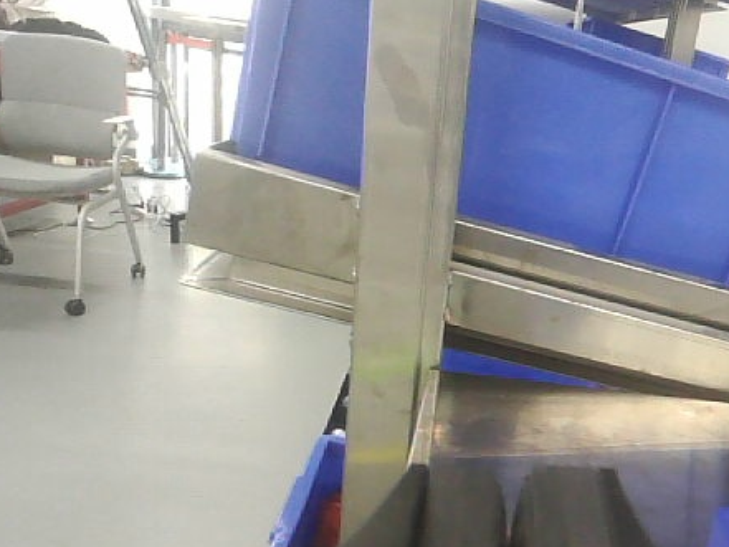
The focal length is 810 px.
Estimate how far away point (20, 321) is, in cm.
255.5
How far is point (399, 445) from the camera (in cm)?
58.4
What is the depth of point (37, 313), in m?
2.633
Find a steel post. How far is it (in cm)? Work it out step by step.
Pixel: (405, 220)
Edges: (358, 252), (451, 259)
Size in the image = sqrt((451 - 358)**2 + (259 - 252)**2) = 93 px
Physical size ~ 6.1 cm
Distance = focal length * physical size / size in the image = 810 * 6.1 / 93 = 53.1 cm
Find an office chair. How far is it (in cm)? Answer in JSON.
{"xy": [53, 129], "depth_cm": 271.8}
